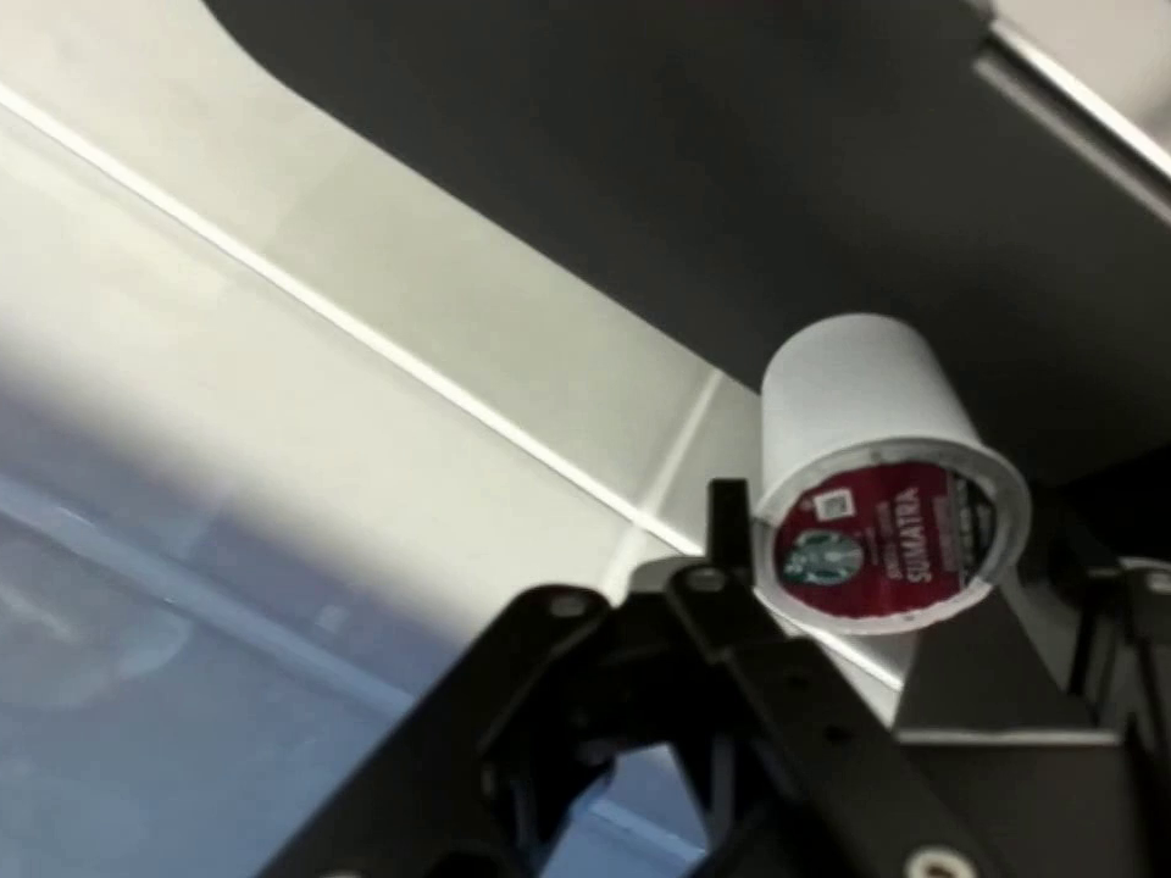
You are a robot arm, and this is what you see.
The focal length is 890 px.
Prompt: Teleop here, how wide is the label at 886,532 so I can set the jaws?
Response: Looks like 3.9 cm.

